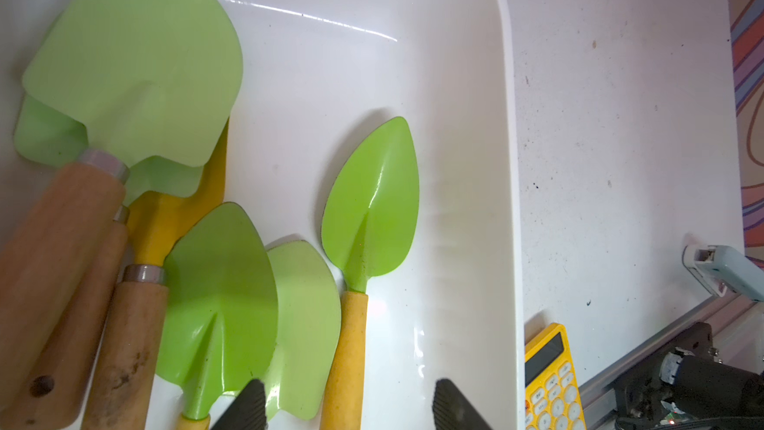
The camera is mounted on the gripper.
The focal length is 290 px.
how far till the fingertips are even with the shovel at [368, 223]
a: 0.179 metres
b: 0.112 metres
b: 0.112 metres
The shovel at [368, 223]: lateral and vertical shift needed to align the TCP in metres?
right by 0.013 metres and up by 0.007 metres
